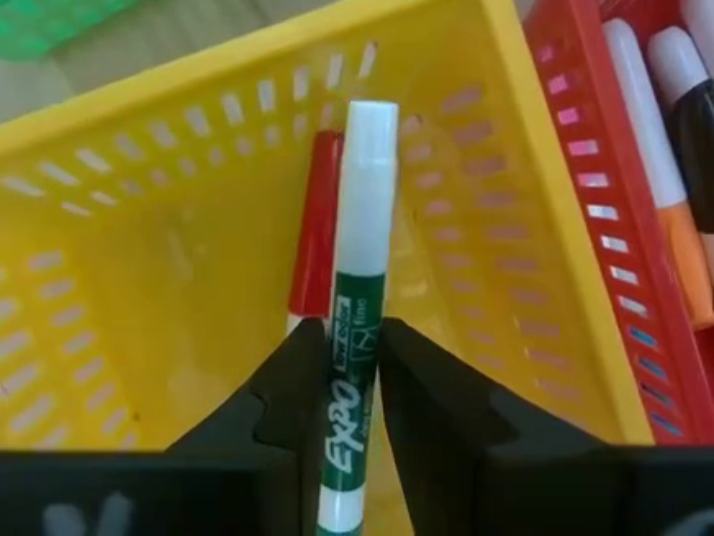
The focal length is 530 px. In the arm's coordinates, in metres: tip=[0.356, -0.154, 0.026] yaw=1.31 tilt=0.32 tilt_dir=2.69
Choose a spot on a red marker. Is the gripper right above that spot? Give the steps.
Red marker: at (315, 227)
Going straight down, the gripper lands at: (351, 335)
Offset right in the image: about -0.006 m
Offset up in the image: about 0.022 m
Image right, in the arm's axes = (cos(yaw), sin(yaw)) = (cos(1.31), sin(1.31)) = (0.258, 0.966)
Image up, in the arm's axes = (-sin(yaw), cos(yaw)) = (-0.966, 0.258)
Move = offset right * image right + offset up * image up = -0.006 * (0.258, 0.966) + 0.022 * (-0.966, 0.258) = (-0.023, 0.000) m
Goal = tip + move = (0.356, -0.154) + (-0.023, 0.000) = (0.333, -0.154) m
Distance to move = sqrt((-0.023)^2 + 0.000^2) = 0.023 m
Lined up (within 0.02 m)? 0.023 >= 0.02, so no
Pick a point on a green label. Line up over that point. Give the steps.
Green label: at (351, 274)
Going straight down, the gripper lands at: (351, 335)
Offset right in the image: about -0.003 m
Offset up in the image: about 0.014 m
Image right, in the arm's axes = (cos(yaw), sin(yaw)) = (cos(1.31), sin(1.31)) = (0.258, 0.966)
Image up, in the arm's axes = (-sin(yaw), cos(yaw)) = (-0.966, 0.258)
Move = offset right * image right + offset up * image up = -0.003 * (0.258, 0.966) + 0.014 * (-0.966, 0.258) = (-0.014, 0.001) m
Goal = tip + move = (0.356, -0.154) + (-0.014, 0.001) = (0.342, -0.153) m
Distance to move = sqrt((-0.014)^2 + 0.001^2) = 0.014 m
Lined up before moving (within 0.02 m)? 0.014 < 0.02, so yes
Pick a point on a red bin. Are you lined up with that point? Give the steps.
Red bin: at (614, 217)
Going straight down, the gripper lands at: (351, 335)
Offset right in the image: about 0.048 m
Offset up in the image: about 0.024 m
Image right, in the arm's axes = (cos(yaw), sin(yaw)) = (cos(1.31), sin(1.31)) = (0.258, 0.966)
Image up, in the arm's axes = (-sin(yaw), cos(yaw)) = (-0.966, 0.258)
Move = offset right * image right + offset up * image up = 0.048 * (0.258, 0.966) + 0.024 * (-0.966, 0.258) = (-0.011, 0.053) m
Goal = tip + move = (0.356, -0.154) + (-0.011, 0.053) = (0.345, -0.101) m
Distance to move = sqrt((-0.011)^2 + 0.053^2) = 0.054 m
Lined up (within 0.02 m)? 0.054 >= 0.02, so no
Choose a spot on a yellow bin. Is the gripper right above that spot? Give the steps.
Yellow bin: at (102, 274)
Going straight down, the gripper lands at: (351, 335)
Offset right in the image: about -0.061 m
Offset up in the image: about 0.010 m
Image right, in the arm's axes = (cos(yaw), sin(yaw)) = (cos(1.31), sin(1.31)) = (0.258, 0.966)
Image up, in the arm's axes = (-sin(yaw), cos(yaw)) = (-0.966, 0.258)
Move = offset right * image right + offset up * image up = -0.061 * (0.258, 0.966) + 0.010 * (-0.966, 0.258) = (-0.025, -0.056) m
Goal = tip + move = (0.356, -0.154) + (-0.025, -0.056) = (0.331, -0.210) m
Distance to move = sqrt((-0.025)^2 + (-0.056)^2) = 0.061 m
Lined up (within 0.02 m)? 0.061 >= 0.02, so no
